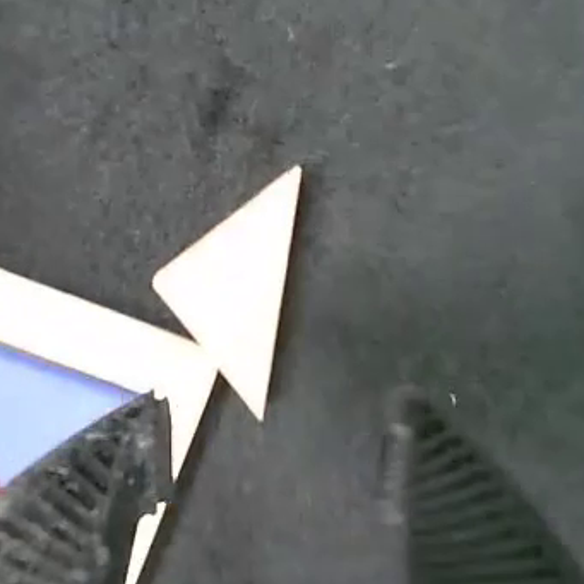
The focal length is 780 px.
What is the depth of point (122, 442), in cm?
11.7
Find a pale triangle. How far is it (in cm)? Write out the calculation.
Location: (244, 285)
Edges: (155, 274), (283, 294)
Span in the image = √((283 - 155)² + (294 - 274)²) = 130 px
Physical span ≈ 2.6 cm
Depth = focal length × physical span / span in the image = 780 × 2.6 / 130 = 15.6 cm
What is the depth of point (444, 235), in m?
0.153
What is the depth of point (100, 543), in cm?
9.6
